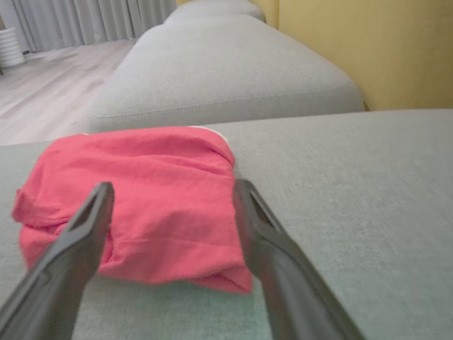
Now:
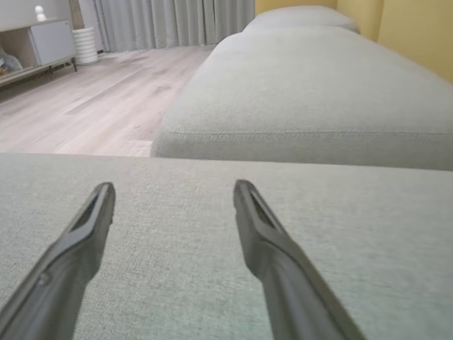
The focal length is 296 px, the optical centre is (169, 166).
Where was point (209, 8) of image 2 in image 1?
[133, 2]
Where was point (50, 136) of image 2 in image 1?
out of view
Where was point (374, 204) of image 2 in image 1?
[233, 140]
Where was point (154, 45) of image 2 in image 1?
[82, 41]
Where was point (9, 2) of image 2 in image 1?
out of view
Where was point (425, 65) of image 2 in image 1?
[308, 42]
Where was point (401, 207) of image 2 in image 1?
[249, 139]
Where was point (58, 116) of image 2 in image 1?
out of view
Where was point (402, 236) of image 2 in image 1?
[243, 154]
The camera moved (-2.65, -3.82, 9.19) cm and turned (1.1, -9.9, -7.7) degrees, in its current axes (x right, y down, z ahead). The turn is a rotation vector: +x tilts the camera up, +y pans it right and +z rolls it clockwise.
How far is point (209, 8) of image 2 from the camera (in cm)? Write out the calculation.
Match in image 1: (133, 2)
Lens distortion: small
With the camera's turn undone = (133, 2) rotated by (-1.1, 9.9, 7.7) degrees = (206, 9)
Disparity in x = 206 − 209 = -3 px, too small to triangulate
Estimated depth ≈ 326.9 cm
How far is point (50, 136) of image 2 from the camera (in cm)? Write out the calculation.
Match in image 1: out of view, so can't triangulate
Estimated depth ≈ 148.6 cm
